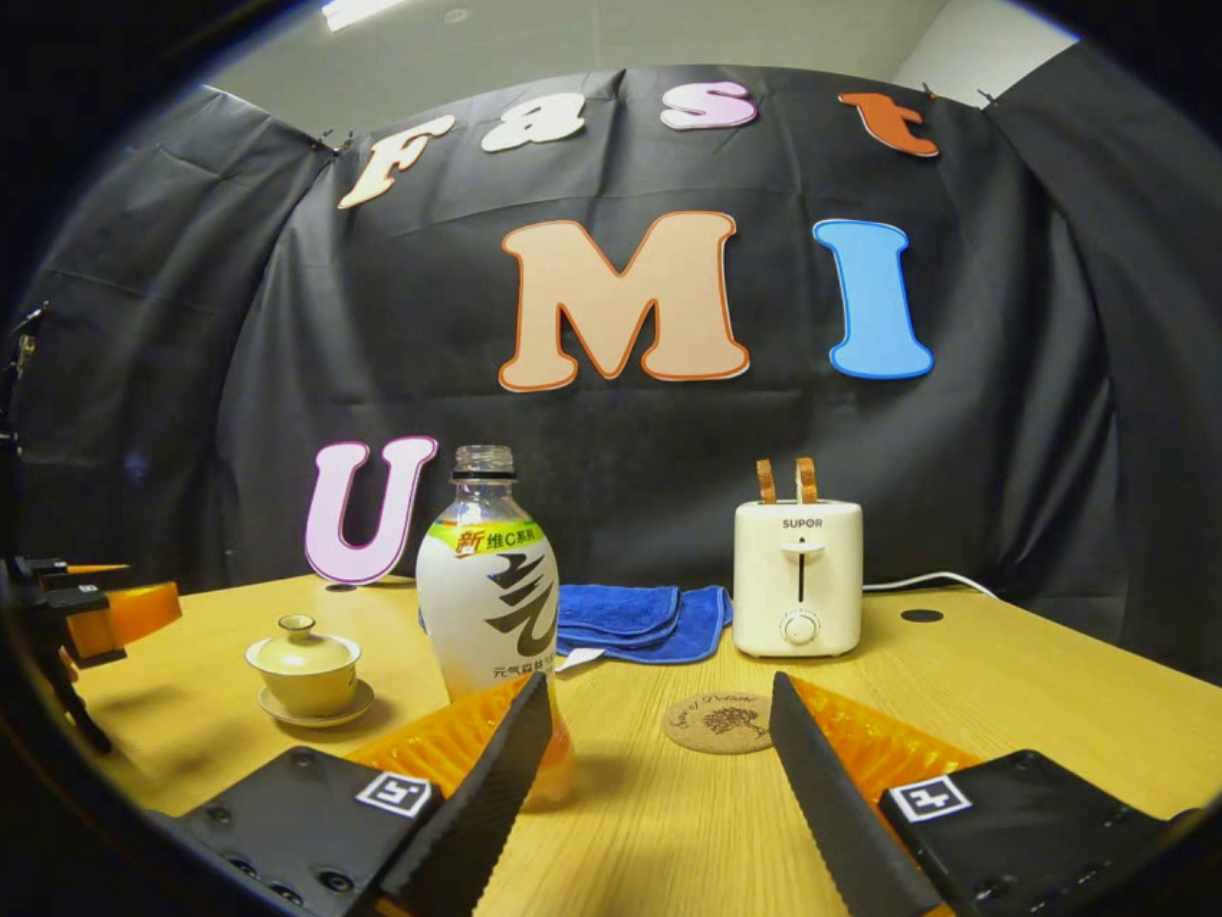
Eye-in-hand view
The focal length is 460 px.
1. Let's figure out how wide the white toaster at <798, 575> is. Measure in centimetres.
About 12.4cm.
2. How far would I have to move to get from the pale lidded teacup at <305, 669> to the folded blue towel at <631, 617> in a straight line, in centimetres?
About 37.2cm.
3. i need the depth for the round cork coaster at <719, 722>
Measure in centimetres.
About 29.8cm.
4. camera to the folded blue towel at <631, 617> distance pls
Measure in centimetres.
About 52.1cm.
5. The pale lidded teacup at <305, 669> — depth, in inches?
About 8.0in.
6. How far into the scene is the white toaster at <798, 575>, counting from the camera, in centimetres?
About 41.5cm.
